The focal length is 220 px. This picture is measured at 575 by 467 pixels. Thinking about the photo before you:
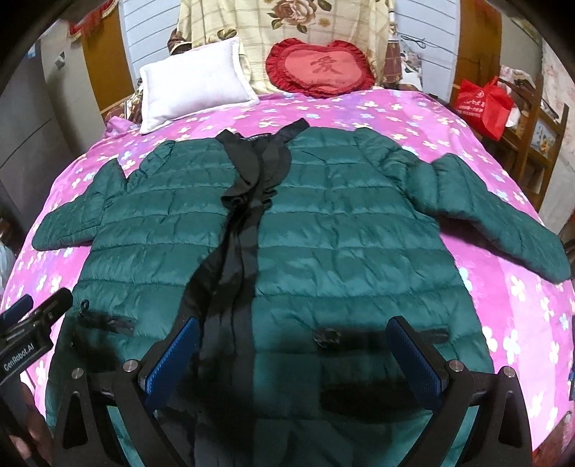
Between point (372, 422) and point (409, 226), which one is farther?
point (409, 226)

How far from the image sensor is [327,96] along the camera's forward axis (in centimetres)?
69.9

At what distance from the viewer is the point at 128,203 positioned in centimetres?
25.0

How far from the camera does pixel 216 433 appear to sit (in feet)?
0.34

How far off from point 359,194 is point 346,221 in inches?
2.20

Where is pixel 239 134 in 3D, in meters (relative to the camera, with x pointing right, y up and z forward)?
(-0.095, 0.226, 0.365)

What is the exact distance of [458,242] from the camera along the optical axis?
0.737ft

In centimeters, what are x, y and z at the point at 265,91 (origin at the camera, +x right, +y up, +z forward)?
(-9.9, 67.7, 73.4)

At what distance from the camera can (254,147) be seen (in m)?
0.31

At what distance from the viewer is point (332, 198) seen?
0.24m

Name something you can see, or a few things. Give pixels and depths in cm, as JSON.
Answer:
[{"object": "pocket zip", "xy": [328, 336], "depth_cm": 14.6}]

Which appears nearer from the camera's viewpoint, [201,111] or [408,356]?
[408,356]

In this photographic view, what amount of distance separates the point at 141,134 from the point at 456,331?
0.91m

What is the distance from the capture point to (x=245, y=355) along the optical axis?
139 mm

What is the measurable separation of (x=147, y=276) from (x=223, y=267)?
79 mm

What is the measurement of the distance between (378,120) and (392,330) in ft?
1.89

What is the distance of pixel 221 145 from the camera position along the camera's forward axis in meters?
0.34

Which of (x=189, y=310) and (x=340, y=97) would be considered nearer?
(x=189, y=310)
